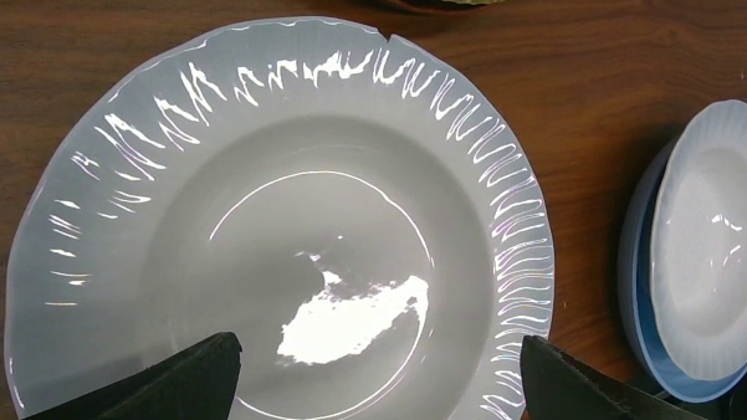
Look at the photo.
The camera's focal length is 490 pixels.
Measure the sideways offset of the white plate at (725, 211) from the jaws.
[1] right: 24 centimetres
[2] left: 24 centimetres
1
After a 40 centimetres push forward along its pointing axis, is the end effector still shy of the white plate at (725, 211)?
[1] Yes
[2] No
2
